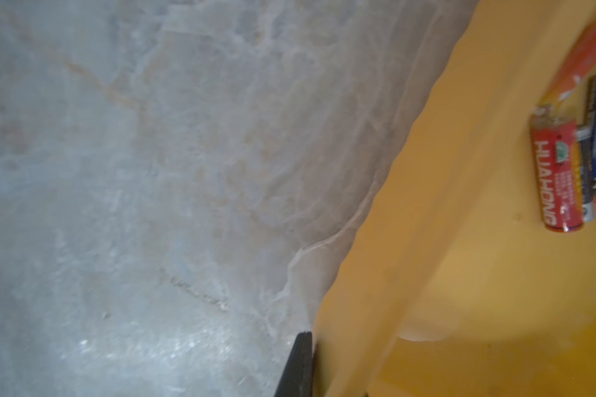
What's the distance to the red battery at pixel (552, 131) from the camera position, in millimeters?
I'd estimate 109 mm.
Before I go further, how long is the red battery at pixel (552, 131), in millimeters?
Looks like 57 mm.
